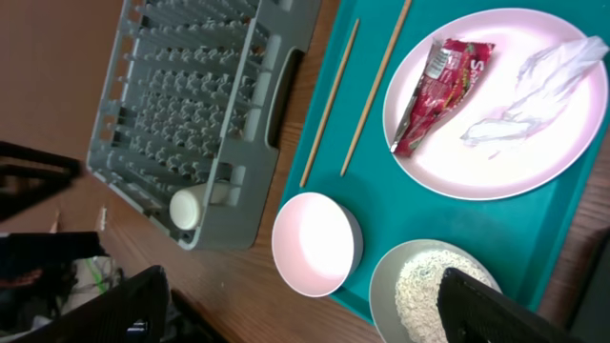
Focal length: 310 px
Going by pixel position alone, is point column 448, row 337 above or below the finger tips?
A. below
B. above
A

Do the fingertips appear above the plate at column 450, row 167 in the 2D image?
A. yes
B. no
B

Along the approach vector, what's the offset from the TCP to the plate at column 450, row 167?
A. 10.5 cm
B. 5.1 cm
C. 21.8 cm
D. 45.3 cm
C

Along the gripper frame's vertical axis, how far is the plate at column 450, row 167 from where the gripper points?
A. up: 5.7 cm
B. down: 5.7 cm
B

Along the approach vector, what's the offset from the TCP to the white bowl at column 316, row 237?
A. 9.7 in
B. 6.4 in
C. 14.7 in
A

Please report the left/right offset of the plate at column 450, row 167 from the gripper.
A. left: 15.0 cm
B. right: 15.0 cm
B

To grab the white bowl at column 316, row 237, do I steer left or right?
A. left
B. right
B

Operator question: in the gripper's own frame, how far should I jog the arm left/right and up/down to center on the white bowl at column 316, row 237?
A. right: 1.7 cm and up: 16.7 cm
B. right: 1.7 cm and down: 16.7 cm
B

